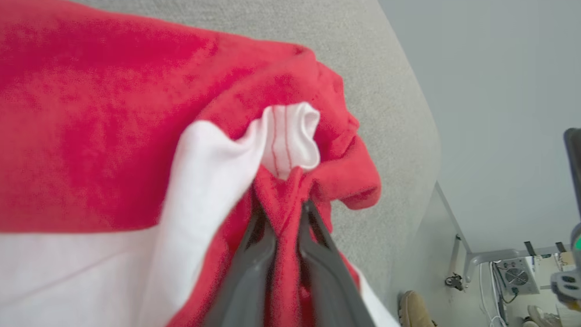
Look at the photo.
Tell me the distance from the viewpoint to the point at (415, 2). 40.0 in.
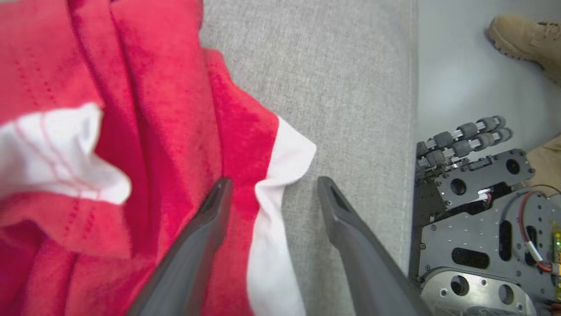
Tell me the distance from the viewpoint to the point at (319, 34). 5.4 in.
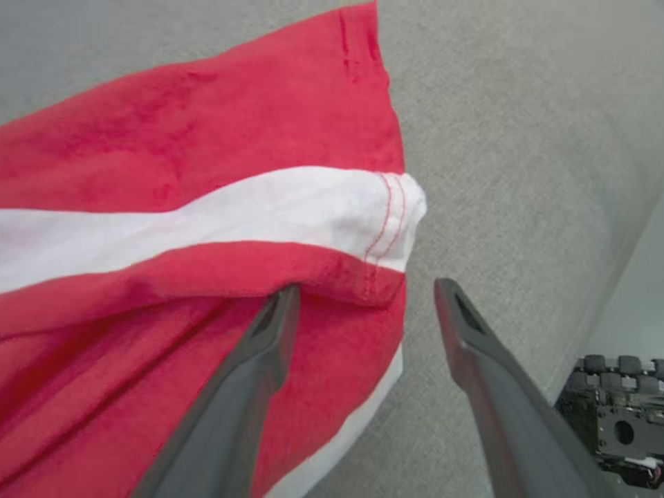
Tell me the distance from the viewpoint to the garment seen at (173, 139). 6.5 in.
